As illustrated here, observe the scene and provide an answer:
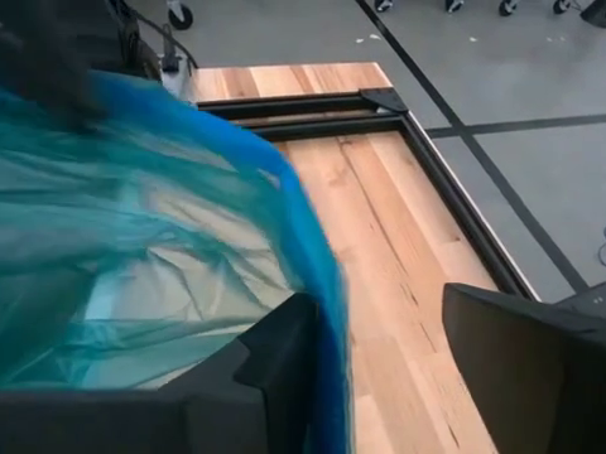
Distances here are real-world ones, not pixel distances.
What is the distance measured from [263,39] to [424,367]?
2245 millimetres

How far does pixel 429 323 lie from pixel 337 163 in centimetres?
24.5

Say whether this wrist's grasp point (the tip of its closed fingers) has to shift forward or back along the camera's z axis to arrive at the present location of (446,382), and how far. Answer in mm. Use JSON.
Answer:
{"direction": "forward", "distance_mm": 262}

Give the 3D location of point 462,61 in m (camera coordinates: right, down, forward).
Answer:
(0.966, -1.004, 2.388)

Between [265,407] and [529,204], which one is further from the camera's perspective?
[529,204]

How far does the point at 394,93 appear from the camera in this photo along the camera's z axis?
2.051ft

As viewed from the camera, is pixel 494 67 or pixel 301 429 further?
pixel 494 67

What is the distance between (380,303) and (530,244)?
1.364 meters

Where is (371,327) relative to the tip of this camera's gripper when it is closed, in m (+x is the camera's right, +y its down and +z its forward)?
(0.048, 0.080, 0.292)

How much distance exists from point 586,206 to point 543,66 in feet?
4.121

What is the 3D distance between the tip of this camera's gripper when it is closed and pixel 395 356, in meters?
0.302

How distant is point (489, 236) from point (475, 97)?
1959 millimetres

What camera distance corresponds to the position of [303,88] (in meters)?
0.642

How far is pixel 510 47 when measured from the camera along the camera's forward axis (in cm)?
258.0

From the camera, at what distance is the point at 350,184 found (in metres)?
0.522

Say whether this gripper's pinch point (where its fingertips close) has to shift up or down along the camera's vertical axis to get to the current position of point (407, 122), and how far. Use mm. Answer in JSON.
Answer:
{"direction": "up", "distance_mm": 173}

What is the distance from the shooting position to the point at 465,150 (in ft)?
6.057

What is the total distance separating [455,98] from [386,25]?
796mm

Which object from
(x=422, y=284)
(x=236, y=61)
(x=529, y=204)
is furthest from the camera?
(x=236, y=61)

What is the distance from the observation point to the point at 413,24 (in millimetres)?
2612

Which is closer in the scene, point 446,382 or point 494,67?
point 446,382

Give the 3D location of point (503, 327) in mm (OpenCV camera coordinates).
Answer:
(38, 19, 73)

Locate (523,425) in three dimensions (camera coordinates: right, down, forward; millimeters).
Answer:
(36, 33, 64)

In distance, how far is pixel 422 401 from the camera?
0.358 metres

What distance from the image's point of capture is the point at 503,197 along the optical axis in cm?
167.0

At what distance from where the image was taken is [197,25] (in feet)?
7.511

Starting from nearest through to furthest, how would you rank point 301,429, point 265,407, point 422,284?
point 265,407
point 301,429
point 422,284
